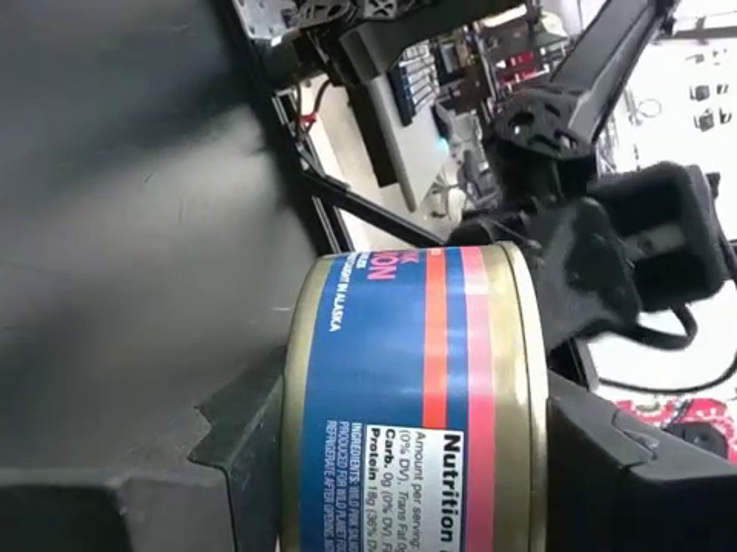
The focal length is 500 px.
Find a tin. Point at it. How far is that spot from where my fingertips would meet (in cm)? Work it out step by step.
Where the fingertips would meet: pixel (391, 367), depth ≈ 11.0 cm
Tin: pixel (418, 388), depth ≈ 7.8 cm
Forward = object depth - fingertip depth = 7.8 - 11.0 = -3.2 cm
Right of the fingertips ≈ 0.1 cm
Down from the fingertips ≈ -0.2 cm
Total distance = √(forward² + right² + down²) = √((-3.2)² + 0.1² + (-0.2)²) = 3.2 cm
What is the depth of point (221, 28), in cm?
53.7
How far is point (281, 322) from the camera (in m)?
0.52
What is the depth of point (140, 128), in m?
0.39
